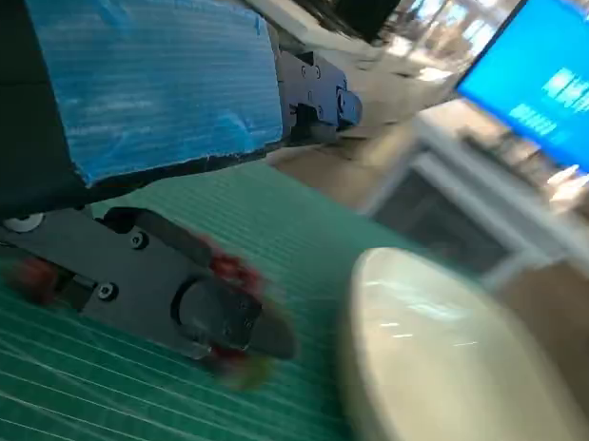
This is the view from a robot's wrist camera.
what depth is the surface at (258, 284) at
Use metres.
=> About 0.321 metres.
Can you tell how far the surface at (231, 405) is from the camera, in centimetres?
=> Maybe 23.0 centimetres.
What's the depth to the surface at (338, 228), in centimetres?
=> Roughly 47.5 centimetres.
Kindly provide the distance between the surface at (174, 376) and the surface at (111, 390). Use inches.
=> 1.4 inches or so.
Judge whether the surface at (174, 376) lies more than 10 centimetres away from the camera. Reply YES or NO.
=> YES.
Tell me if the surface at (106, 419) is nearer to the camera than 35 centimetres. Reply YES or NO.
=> YES.
